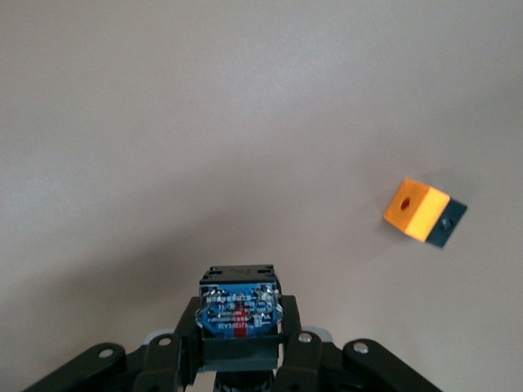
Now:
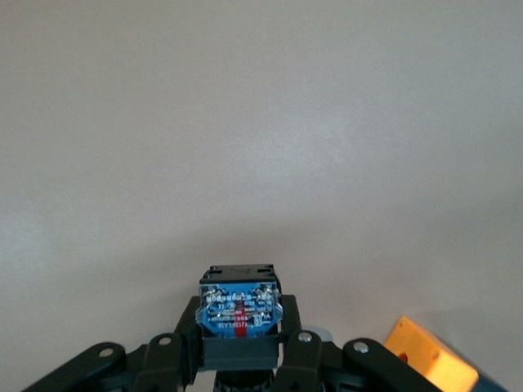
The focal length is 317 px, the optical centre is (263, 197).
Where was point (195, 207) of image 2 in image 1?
[268, 119]
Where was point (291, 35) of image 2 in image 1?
out of view
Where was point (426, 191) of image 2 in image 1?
[421, 91]
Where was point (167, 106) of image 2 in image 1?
[241, 48]
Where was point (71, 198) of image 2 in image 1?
[182, 122]
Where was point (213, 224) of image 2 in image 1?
[281, 128]
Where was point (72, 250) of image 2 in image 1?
[188, 157]
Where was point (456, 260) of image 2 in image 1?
[440, 135]
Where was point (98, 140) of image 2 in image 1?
[195, 78]
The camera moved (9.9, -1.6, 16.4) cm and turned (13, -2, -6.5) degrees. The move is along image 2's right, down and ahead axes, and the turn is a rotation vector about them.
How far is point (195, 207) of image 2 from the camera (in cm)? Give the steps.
Same point in image 1: (268, 119)
Lens distortion: small
With the camera's turn undone = (268, 119) rotated by (-13, 2, 6.5) degrees = (283, 194)
Shift in x = 283 - 195 = 88 px
Pixels from centre = 283 - 263 = 20 px
Depth = (focal length * move right - pixels from centre * move ahead) / shift = (317 * 9.9 - 20 * 16.4) / 88 = (3138.3 - 328) / 88 = 2810.3 / 88 = 31.9 cm
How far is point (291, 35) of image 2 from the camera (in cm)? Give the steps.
Same point in image 1: out of view, so can't triangulate
Estimated depth ~ 31.2 cm
